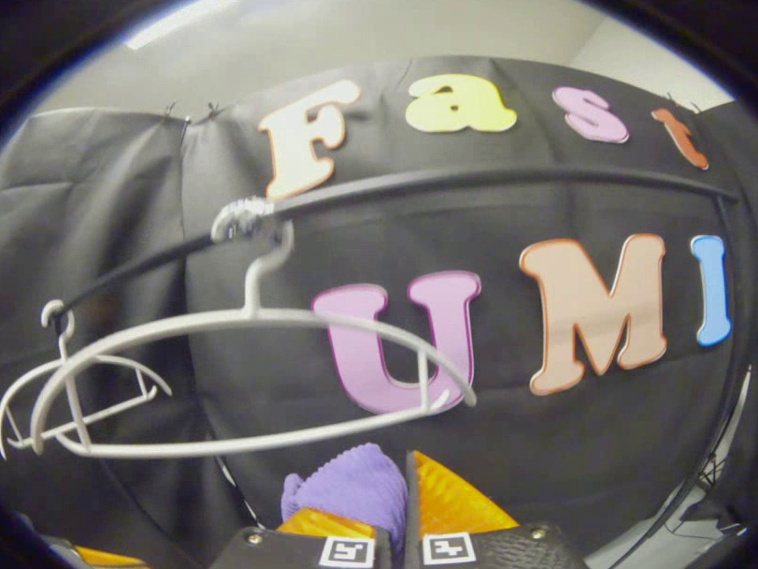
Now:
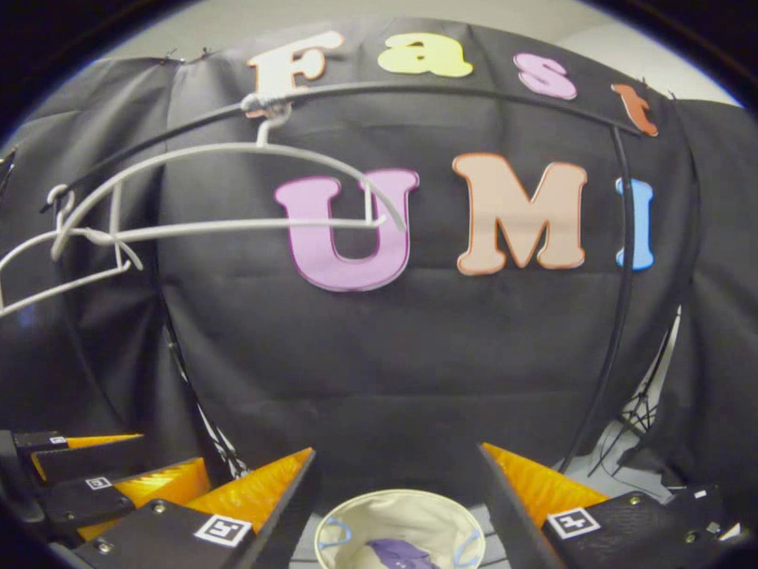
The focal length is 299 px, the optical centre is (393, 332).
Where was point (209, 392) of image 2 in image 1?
[261, 499]
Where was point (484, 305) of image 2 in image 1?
[558, 416]
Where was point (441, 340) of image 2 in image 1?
[512, 460]
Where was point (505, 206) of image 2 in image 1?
[583, 307]
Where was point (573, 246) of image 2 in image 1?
[655, 336]
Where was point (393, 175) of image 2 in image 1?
[449, 281]
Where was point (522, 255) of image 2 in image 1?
[602, 361]
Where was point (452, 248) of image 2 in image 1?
[523, 364]
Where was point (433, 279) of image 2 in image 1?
[501, 399]
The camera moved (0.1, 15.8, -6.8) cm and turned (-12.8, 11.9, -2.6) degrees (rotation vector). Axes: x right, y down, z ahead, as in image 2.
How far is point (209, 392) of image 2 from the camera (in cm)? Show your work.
Same point in image 1: (261, 499)
Lens distortion: too large to triangulate
Depth: about 64.3 cm
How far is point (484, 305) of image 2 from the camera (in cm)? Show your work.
Same point in image 1: (558, 416)
Lens distortion: too large to triangulate
Depth: about 66.8 cm
